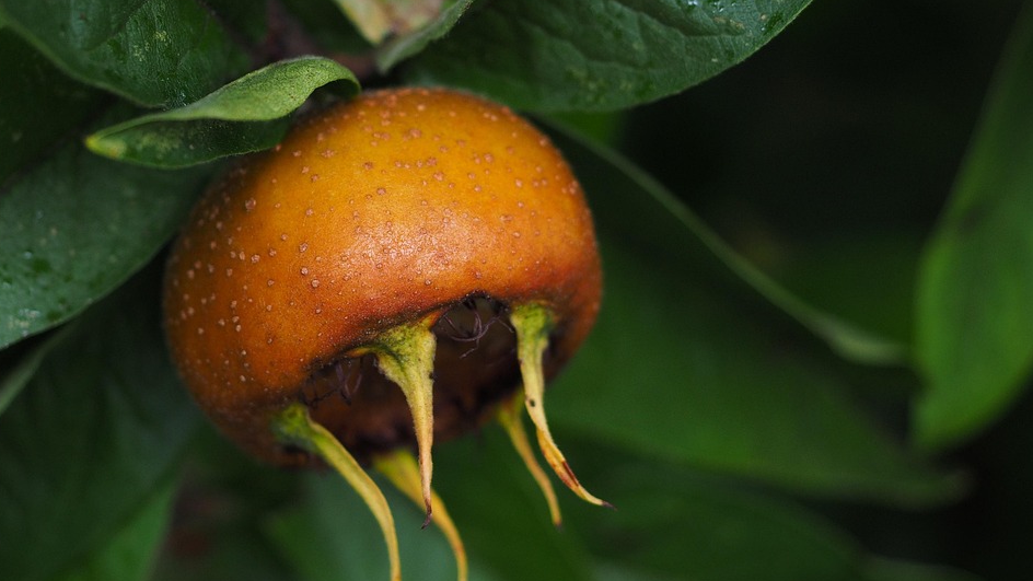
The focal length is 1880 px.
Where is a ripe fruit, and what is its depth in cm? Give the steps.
Pixel: (387, 293)
Edge pixels: (198, 398), (577, 184)
Span in the image = √((577 - 198)² + (398 - 184)²) = 435 px
Physical span ≈ 3.4 cm
Distance from the camera = focal length × physical span / span in the image = 1880 × 3.4 / 435 = 14.7 cm
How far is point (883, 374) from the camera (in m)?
0.207
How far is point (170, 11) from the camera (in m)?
0.144
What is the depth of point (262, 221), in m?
0.146
